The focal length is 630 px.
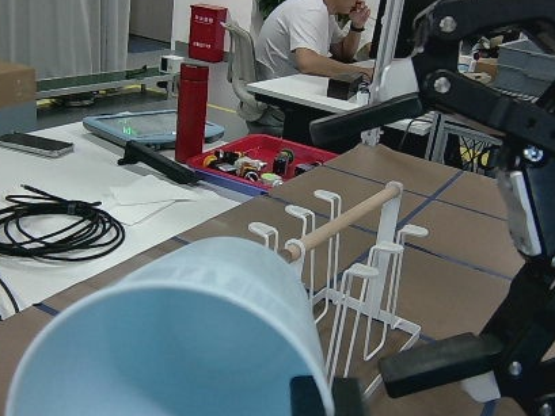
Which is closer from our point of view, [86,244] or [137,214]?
[86,244]

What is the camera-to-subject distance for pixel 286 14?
2694mm

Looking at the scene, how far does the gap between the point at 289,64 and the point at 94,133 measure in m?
1.37

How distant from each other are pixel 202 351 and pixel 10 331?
0.52 m

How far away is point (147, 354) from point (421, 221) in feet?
3.04

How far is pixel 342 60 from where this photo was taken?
296.2cm

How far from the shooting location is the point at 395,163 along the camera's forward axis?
1374mm

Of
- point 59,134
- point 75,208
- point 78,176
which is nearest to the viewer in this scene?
point 75,208

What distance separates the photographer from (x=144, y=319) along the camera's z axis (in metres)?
0.21

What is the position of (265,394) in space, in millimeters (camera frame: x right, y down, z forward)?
(-4, 61, 208)

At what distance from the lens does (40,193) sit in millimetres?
1128

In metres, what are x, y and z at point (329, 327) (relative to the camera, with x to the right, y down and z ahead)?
(0.061, 0.140, 0.744)

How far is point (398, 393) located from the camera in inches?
8.79

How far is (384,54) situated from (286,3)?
4.958 ft

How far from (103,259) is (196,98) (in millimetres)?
508

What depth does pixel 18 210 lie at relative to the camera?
3.524 feet

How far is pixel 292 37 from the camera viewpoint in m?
2.65

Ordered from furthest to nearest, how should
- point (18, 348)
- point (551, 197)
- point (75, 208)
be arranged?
point (75, 208) → point (18, 348) → point (551, 197)

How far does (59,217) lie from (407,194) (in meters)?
0.64

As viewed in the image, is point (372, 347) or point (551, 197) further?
point (372, 347)

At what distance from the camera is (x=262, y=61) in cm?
278.8

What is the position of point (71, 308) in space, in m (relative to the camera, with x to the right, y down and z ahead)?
(-0.052, 0.025, 0.159)
